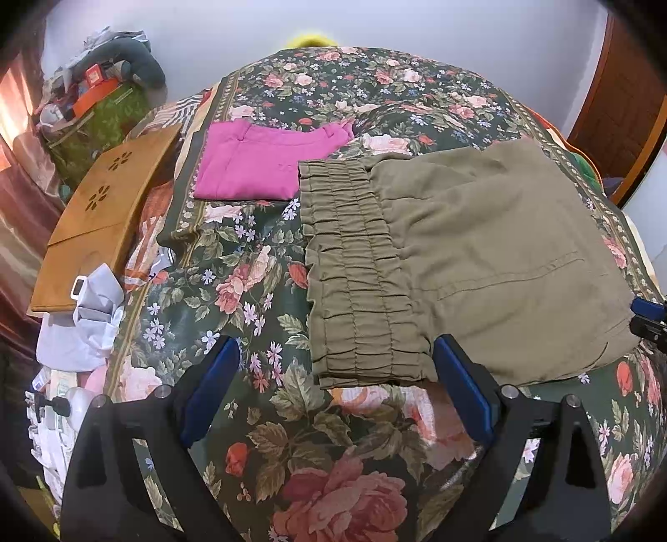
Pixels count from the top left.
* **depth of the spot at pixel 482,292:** 11.8 cm
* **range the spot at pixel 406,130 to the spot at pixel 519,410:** 32.6 cm
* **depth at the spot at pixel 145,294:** 20.5 cm
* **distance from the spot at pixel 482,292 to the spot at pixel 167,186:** 57.2 cm
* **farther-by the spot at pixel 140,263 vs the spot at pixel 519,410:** 28.5 cm
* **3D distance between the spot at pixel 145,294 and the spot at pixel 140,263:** 19.4 cm
